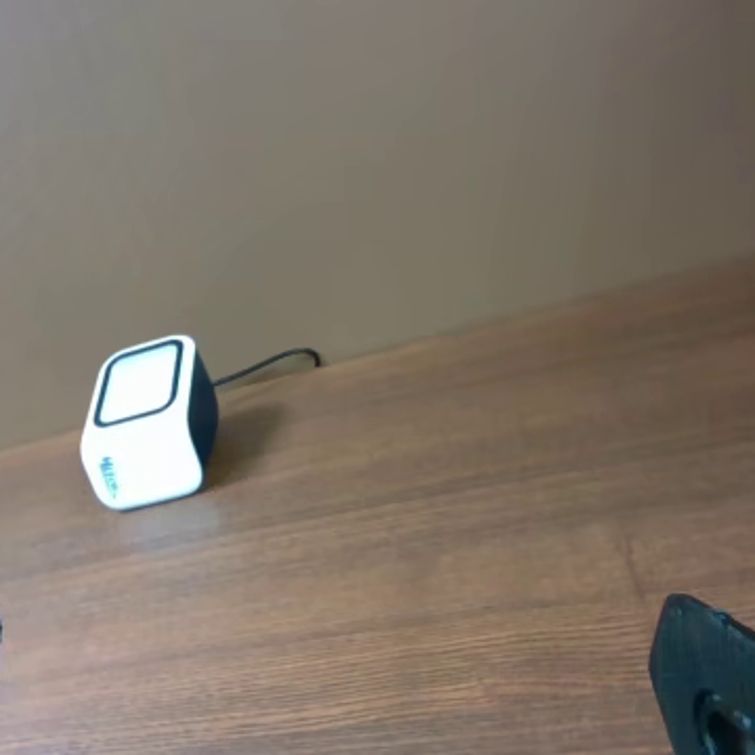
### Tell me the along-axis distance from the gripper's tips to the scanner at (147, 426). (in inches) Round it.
Roughly 14 inches.

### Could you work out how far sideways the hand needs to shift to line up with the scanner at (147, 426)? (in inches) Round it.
5 inches left, more or less.

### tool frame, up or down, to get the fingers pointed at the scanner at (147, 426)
Move down.

